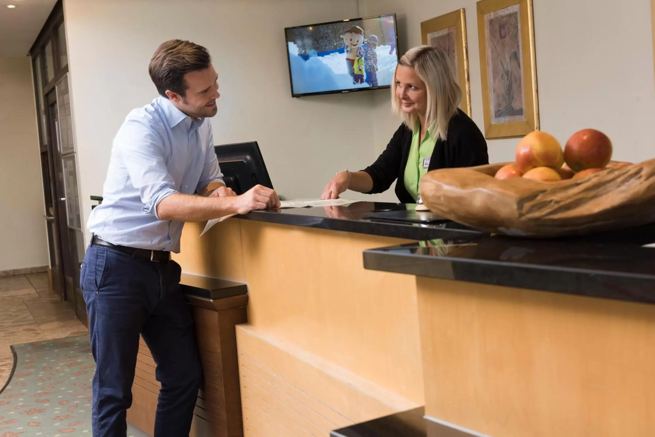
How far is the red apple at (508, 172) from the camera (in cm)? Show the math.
Opposite edges: (494, 176), (522, 172)
Physical size ≈ 5.1 cm
Size in pixels = sqrt((522 - 494)^2 + (176 - 172)^2) = 28 px
Focal length ≈ 680 px
Distance from the camera = focal length * physical size / size in pixels = 680 * 5.1 / 28 = 123.9 cm
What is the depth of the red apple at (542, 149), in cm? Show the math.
Opposite edges: (515, 153), (563, 153)
Physical size ≈ 8.4 cm
Size in pixels = 563 - 515 = 48 px
Distance from the camera = focal length * physical size / size in pixels = 680 * 8.4 / 48 = 119.0 cm
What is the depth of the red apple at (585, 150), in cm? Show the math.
Opposite edges: (564, 150), (612, 150)
Physical size ≈ 8.5 cm
Size in pixels = 612 - 564 = 48 px
Distance from the camera = focal length * physical size / size in pixels = 680 * 8.5 / 48 = 120.4 cm
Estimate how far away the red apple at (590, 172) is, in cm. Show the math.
Opposite edges: (572, 177), (604, 169)
Physical size ≈ 5.5 cm
Size in pixels = sqrt((604 - 572)^2 + (177 - 169)^2) = 33 px
Distance from the camera = focal length * physical size / size in pixels = 680 * 5.5 / 33 = 113.3 cm
